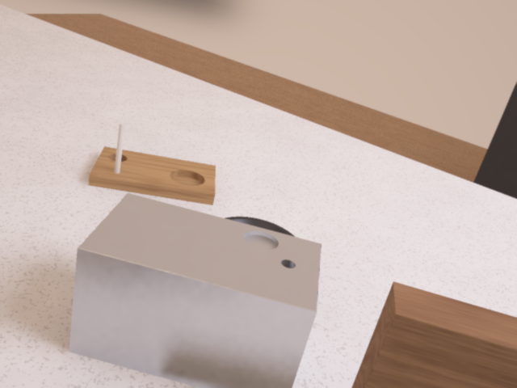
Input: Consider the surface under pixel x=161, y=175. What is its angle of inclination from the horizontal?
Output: 0 deg.
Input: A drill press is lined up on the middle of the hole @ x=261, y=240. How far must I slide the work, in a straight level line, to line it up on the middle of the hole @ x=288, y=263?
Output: 3 cm.
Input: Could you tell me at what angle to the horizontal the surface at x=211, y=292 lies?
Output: 90 deg.
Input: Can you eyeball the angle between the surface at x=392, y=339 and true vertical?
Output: 0 deg.
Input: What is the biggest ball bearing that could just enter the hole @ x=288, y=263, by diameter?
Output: 1 cm.
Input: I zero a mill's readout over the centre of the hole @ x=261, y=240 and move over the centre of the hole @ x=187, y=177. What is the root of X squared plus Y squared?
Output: 22 cm.
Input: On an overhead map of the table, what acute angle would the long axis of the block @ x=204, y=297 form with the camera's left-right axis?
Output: 8 deg.
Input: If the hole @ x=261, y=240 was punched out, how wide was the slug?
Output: 2 cm.
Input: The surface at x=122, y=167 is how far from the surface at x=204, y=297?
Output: 29 cm.
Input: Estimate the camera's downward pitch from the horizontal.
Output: 25 deg.
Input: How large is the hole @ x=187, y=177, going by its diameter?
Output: 4 cm.
